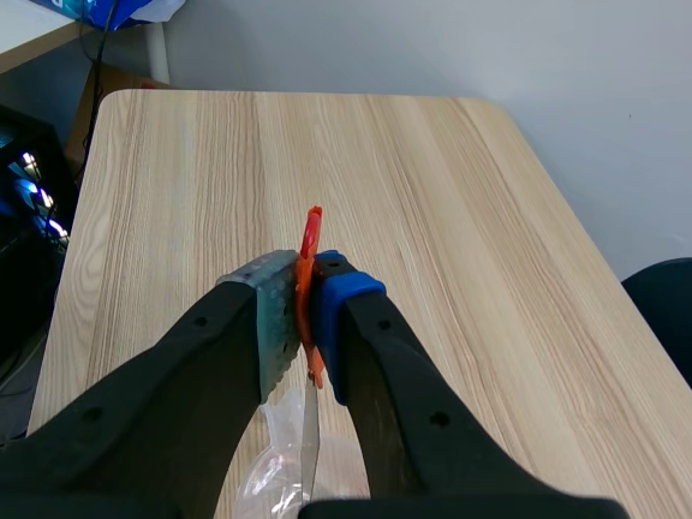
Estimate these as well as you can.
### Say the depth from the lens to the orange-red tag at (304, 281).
Along the camera's viewing axis, the orange-red tag at (304, 281) is 123 mm out.

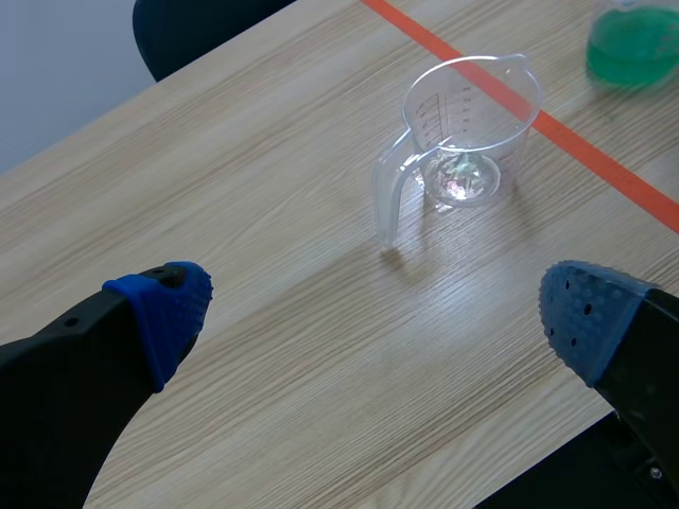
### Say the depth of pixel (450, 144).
Along the camera's viewing axis, pixel (450, 144) is 369 mm out.

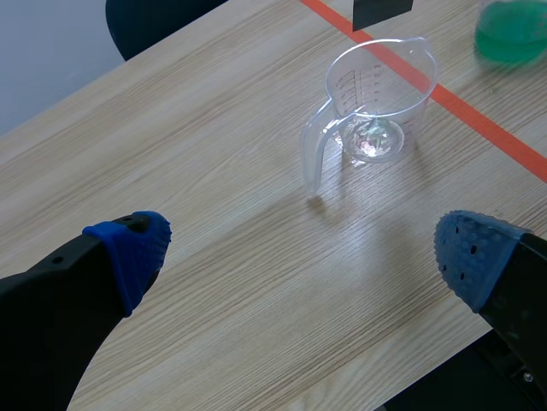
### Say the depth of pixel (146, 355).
Along the camera's viewing axis, pixel (146, 355) is 305 mm out.

